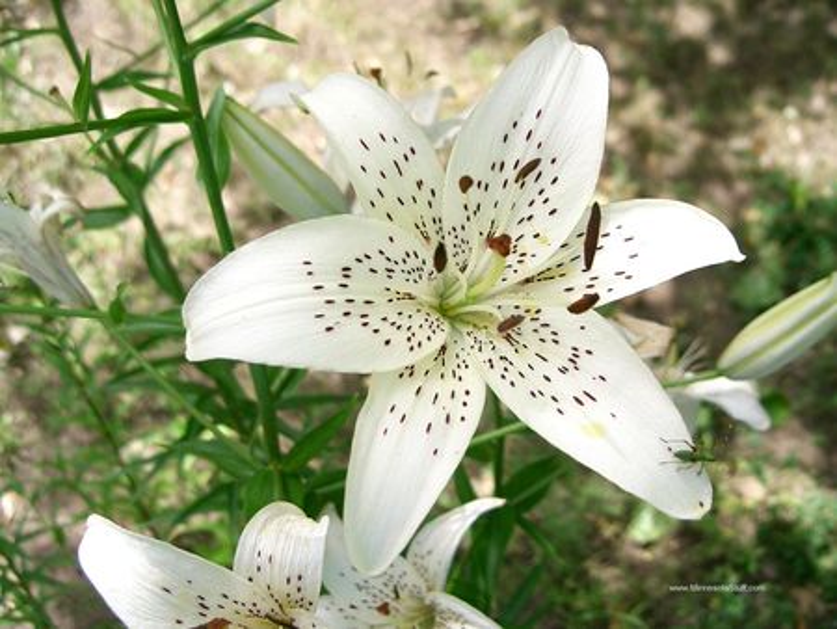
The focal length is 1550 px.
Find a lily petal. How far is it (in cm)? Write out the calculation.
Pixel: (318, 300)
Edges: (185, 311), (426, 289)
Size in pixels = √((426 - 185)² + (311 - 289)²) = 242 px
Real size ≈ 6.1 cm
Distance from the camera = focal length × real size / size in pixels = 1550 × 6.1 / 242 = 39.1 cm
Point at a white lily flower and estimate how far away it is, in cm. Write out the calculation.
Pixel: (469, 293)
Edges: (190, 337), (737, 248)
Size in pixels = √((737 - 190)² + (337 - 248)²) = 554 px
Real size ≈ 14.5 cm
Distance from the camera = focal length × real size / size in pixels = 1550 × 14.5 / 554 = 40.6 cm
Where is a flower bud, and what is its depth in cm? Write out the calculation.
Pixel: (279, 166)
Edges: (224, 112), (343, 213)
Size in pixels = √((343 - 224)² + (213 - 112)²) = 156 px
Real size ≈ 4.2 cm
Distance from the camera = focal length × real size / size in pixels = 1550 × 4.2 / 156 = 41.7 cm
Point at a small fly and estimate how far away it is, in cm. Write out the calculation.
Pixel: (689, 455)
Edges: (661, 440), (713, 462)
Size in pixels = √((713 - 661)² + (462 - 440)²) = 56 px
Real size ≈ 1.4 cm
Distance from the camera = focal length × real size / size in pixels = 1550 × 1.4 / 56 = 38.8 cm
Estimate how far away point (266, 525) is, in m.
0.382
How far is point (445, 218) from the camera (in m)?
0.420
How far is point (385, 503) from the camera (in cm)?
38.0
